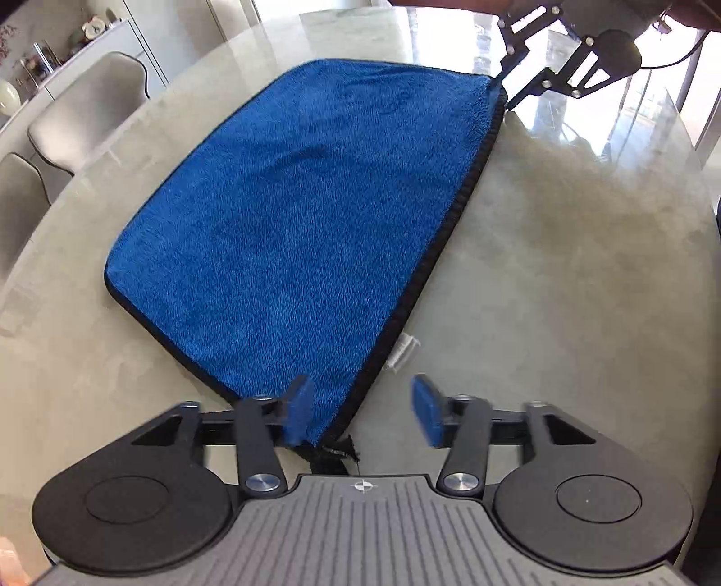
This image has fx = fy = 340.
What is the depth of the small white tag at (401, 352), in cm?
18.2
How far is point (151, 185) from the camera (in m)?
0.302
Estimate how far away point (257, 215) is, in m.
0.236
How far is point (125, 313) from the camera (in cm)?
22.7
